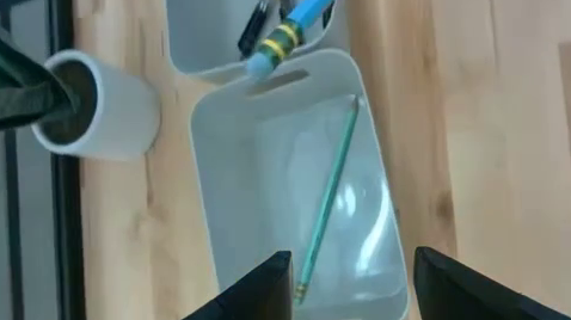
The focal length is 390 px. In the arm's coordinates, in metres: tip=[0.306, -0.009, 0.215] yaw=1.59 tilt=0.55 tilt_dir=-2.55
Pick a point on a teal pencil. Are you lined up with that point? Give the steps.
Teal pencil: at (309, 260)
Going straight down, the gripper lands at: (414, 248)
Offset right in the picture: about -0.091 m
Offset up in the picture: about -0.011 m
Picture right, in the arm's axes = (cos(yaw), sin(yaw)) = (cos(1.59), sin(1.59)) = (-0.019, 1.000)
Picture up, in the arm's axes = (-sin(yaw), cos(yaw)) = (-1.000, -0.019)
Move = offset right * picture right + offset up * picture up = -0.091 * (-0.019, 1.000) + (-0.011) * (-1.000, -0.019) = (0.013, -0.091) m
New position = tip + move = (0.306, -0.009) + (0.013, -0.091) = (0.319, -0.100) m
Length of the move = sqrt(0.013^2 + (-0.091)^2) = 0.092 m
Lined up (within 0.02 m)? 0.092 >= 0.02, so no
